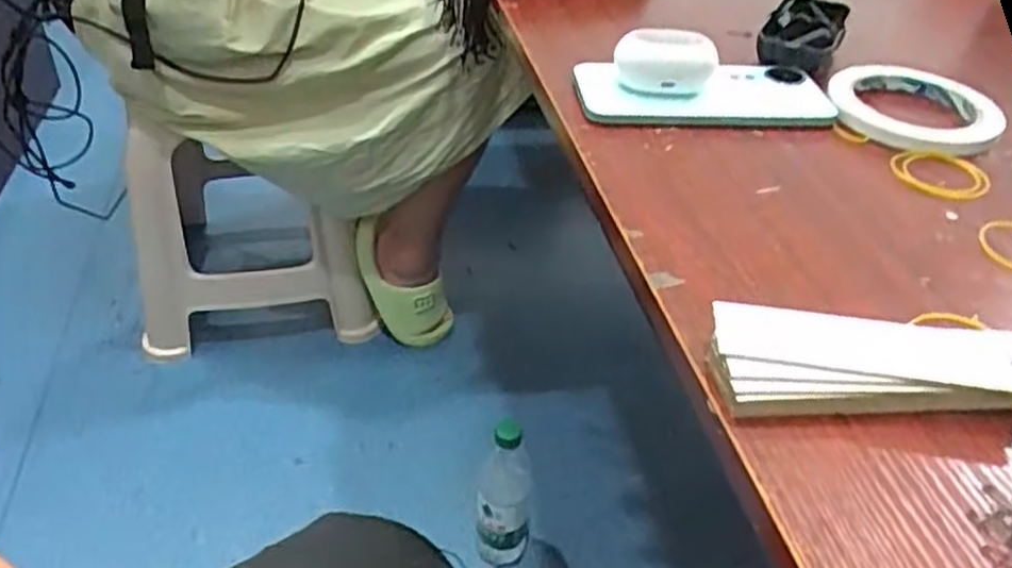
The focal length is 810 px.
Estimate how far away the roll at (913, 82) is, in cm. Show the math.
Opposite edges: (826, 91), (1005, 131)
Actual size: about 12.0 cm
Size in the image = sqrt((1005 - 826)^2 + (131 - 91)^2) = 183 px
Distance = focal length * actual size / size in the image = 810 * 12.0 / 183 = 53.1 cm
